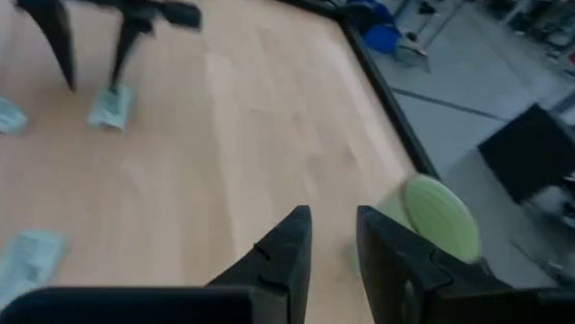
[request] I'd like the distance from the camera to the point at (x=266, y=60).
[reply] ~49.2 cm
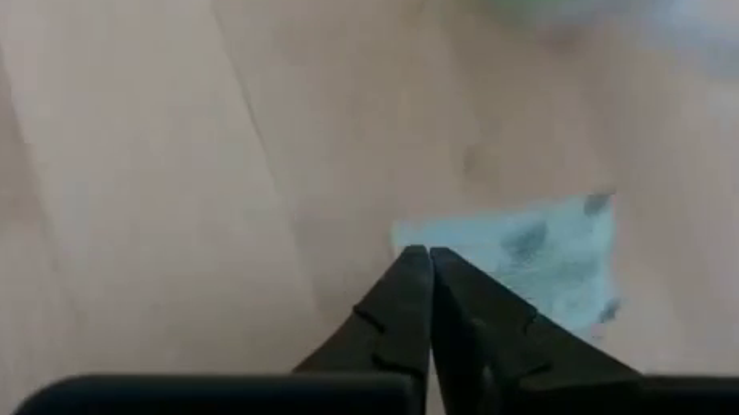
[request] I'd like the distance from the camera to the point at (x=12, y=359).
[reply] ~10.0 cm
